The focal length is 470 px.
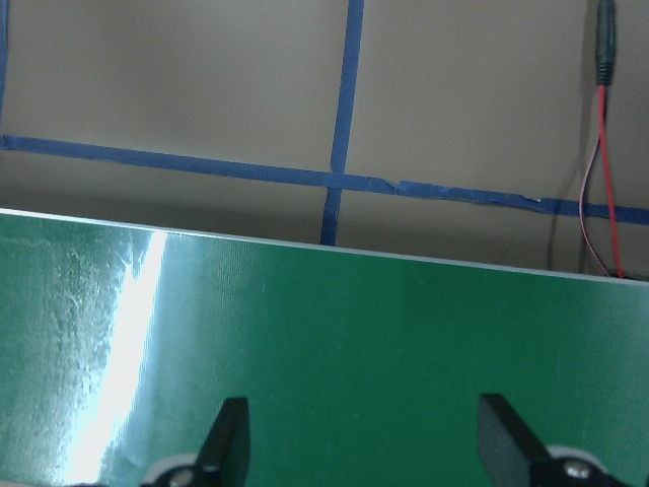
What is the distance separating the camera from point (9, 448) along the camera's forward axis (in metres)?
0.257

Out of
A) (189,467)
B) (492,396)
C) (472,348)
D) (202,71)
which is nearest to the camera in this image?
(189,467)

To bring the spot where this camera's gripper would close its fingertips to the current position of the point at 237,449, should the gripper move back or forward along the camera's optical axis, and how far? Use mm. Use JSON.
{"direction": "back", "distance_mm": 28}

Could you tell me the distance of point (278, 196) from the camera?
1.033 feet

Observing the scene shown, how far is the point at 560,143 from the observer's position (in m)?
0.298

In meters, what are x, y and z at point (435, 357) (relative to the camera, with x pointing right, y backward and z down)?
(0.055, -0.239, 0.058)

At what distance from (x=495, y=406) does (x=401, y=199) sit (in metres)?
0.186

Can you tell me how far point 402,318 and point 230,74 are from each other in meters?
0.196

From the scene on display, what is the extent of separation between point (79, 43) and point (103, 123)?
5.7 cm

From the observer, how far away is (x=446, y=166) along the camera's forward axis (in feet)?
1.000

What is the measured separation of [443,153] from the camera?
0.999 ft

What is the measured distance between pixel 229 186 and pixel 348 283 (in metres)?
0.122

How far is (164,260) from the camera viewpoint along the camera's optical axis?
25.0 centimetres

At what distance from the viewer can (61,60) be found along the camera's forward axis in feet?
1.058

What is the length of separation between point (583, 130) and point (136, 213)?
11.73 inches

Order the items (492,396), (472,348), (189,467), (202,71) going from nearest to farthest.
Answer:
(189,467), (492,396), (472,348), (202,71)

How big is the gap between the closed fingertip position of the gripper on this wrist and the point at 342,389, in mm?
85

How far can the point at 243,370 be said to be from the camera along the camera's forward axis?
248mm

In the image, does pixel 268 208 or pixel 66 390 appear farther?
pixel 268 208

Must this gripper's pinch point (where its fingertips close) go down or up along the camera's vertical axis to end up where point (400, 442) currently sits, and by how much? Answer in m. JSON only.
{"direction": "down", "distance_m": 0.044}

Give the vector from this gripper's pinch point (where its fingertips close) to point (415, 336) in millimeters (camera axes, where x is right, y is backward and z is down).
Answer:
(33, -79, -11)

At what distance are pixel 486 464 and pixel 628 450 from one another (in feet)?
0.461

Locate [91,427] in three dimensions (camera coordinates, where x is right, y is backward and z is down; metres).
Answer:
(-0.127, -0.254, 0.099)

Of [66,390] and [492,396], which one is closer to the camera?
[492,396]

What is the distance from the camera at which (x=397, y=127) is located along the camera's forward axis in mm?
306

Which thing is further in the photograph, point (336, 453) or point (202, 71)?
point (202, 71)

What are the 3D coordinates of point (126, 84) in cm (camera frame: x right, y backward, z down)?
(-13.6, -32.0, -10.8)
